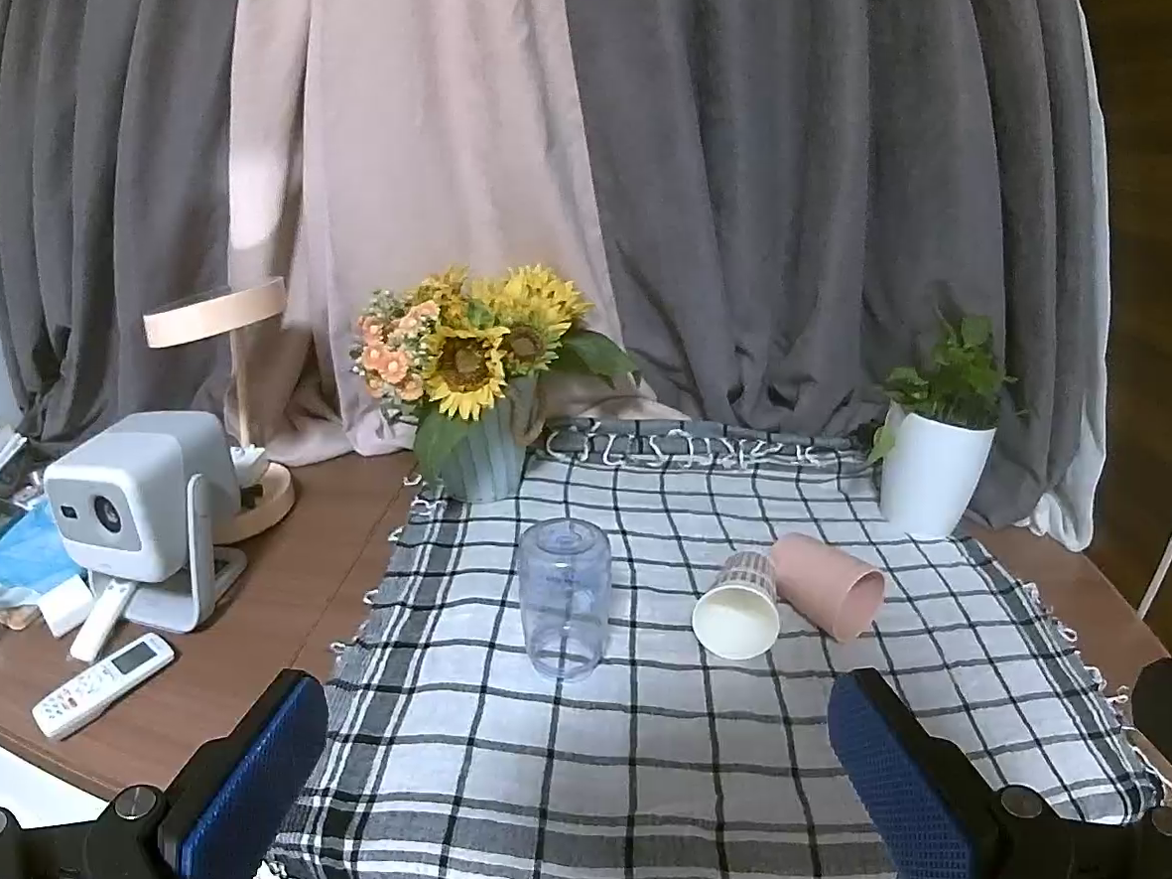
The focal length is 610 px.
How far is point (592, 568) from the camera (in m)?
0.440
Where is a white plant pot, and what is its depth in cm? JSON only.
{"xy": [934, 465], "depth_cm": 61.5}
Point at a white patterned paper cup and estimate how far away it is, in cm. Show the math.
Position in the image: (735, 613)
Edge pixels: (694, 609), (775, 602)
Apparent size = √((775 − 694)² + (609 − 602)²) = 81 px
Physical size ≈ 6.8 cm
Depth = focal length × physical size ÷ apparent size = 610 × 6.8 ÷ 81 = 51.2 cm
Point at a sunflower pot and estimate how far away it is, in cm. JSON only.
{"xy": [482, 469], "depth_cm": 71.0}
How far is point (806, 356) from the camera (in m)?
0.731
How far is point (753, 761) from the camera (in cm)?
40.3
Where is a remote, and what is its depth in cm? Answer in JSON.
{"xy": [101, 684], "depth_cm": 40.1}
